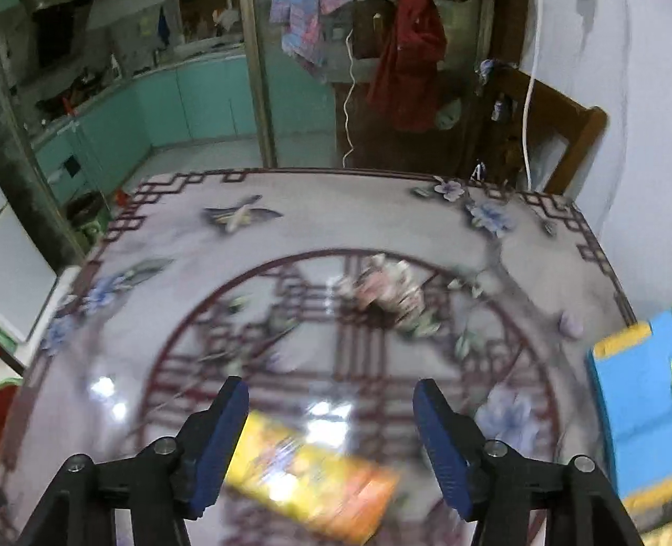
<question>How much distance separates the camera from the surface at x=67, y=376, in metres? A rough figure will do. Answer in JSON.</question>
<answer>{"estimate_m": 0.28}</answer>
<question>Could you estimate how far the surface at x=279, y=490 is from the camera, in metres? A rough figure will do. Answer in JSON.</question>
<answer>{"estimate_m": 0.20}</answer>
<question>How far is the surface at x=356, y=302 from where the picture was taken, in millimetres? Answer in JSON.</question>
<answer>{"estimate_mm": 361}</answer>
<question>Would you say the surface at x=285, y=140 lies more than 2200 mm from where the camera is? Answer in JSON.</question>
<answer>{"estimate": false}</answer>
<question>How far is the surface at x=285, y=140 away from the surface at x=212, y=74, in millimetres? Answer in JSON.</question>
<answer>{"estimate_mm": 1556}</answer>
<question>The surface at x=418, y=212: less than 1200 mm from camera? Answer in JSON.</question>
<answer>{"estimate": true}</answer>
